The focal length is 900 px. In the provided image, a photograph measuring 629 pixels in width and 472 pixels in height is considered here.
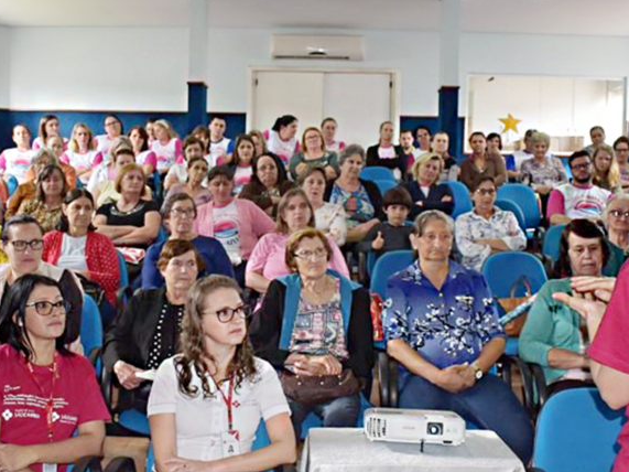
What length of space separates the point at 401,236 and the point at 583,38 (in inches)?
360

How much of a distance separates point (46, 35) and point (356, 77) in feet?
15.2

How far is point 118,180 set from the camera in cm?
566

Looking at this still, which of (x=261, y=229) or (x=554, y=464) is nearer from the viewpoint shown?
(x=554, y=464)

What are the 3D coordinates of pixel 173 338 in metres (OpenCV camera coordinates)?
(-0.55, 0.40, 3.50)

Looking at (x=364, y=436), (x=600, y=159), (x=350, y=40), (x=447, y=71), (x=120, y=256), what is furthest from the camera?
(x=350, y=40)

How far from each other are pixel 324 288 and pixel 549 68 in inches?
428

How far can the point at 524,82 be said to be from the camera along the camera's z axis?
45.5ft

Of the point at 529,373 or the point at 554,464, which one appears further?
the point at 529,373

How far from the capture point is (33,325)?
2642mm

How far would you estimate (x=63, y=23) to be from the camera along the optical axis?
13.3 metres

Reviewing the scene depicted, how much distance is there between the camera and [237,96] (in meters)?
13.5

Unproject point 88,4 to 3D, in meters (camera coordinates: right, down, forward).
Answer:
(-2.95, -3.01, 11.86)

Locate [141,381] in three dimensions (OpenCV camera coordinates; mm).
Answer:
(-654, 548, 3387)

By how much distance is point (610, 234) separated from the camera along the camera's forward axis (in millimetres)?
4817

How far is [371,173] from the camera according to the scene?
27.7ft

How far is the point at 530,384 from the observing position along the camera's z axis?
334cm

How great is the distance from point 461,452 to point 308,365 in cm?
110

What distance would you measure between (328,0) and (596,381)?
10.3 meters

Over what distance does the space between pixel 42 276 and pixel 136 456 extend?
758mm

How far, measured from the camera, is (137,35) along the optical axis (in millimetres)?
13424

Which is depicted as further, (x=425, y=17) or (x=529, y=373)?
(x=425, y=17)

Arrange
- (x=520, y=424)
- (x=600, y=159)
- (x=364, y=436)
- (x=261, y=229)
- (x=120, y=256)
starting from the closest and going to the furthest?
1. (x=364, y=436)
2. (x=520, y=424)
3. (x=120, y=256)
4. (x=261, y=229)
5. (x=600, y=159)
